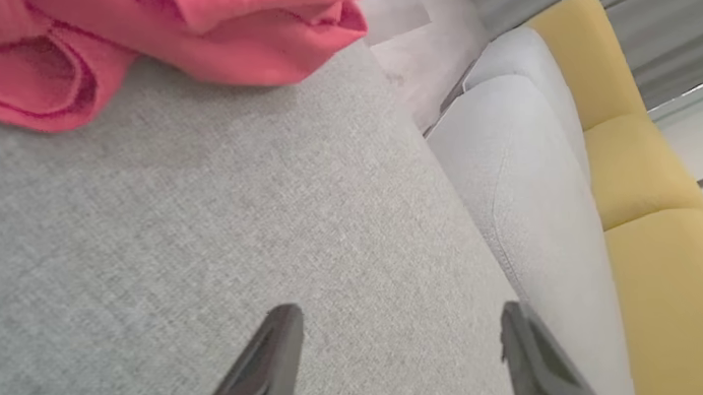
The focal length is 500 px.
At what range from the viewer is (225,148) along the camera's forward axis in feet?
0.625

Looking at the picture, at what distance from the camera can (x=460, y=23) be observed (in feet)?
9.361

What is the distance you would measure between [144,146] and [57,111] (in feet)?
0.091

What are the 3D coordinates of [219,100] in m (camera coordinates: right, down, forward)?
(-0.049, -0.036, 0.202)

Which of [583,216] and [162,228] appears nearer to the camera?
[162,228]

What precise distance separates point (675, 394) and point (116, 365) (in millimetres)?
1061

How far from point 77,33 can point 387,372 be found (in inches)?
6.12

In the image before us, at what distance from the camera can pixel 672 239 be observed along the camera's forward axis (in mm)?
1344

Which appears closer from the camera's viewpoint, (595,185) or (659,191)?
(659,191)

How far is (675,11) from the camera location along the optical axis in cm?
312.0

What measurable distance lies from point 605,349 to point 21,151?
2.591 feet

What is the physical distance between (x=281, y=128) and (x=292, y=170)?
0.021m

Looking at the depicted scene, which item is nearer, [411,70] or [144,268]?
[144,268]

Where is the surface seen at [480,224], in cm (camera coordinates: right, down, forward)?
(16.4, 3.5, 62.5)

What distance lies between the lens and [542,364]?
0.081 metres

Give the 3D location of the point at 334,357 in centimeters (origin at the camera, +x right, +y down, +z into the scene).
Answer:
(-0.6, 6.1, 18.3)

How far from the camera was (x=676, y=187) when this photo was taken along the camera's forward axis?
5.255ft

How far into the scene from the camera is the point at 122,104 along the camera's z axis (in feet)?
0.542

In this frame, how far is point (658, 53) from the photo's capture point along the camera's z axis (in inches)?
127.22

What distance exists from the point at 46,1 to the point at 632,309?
52.68 inches

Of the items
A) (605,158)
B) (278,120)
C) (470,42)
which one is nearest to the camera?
(278,120)

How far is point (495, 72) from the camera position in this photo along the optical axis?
169.4cm

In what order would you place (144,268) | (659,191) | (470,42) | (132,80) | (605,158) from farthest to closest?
(470,42), (605,158), (659,191), (132,80), (144,268)
